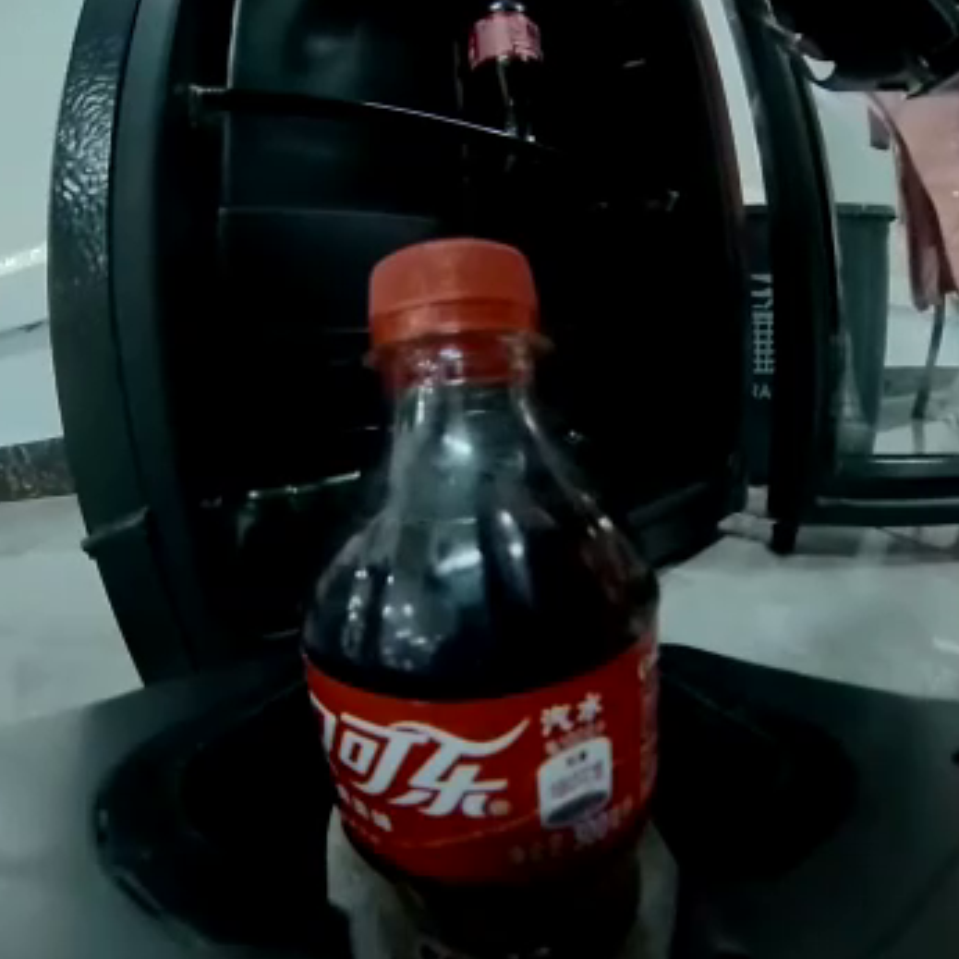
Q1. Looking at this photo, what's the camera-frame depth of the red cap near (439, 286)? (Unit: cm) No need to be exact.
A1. Looks like 10 cm.

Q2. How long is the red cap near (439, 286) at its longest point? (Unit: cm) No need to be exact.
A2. Best guess, 4 cm.

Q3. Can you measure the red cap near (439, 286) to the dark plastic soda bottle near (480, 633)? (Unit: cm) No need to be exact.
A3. I get 8 cm.

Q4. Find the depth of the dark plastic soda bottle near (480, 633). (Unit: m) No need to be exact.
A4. That's 0.08 m.

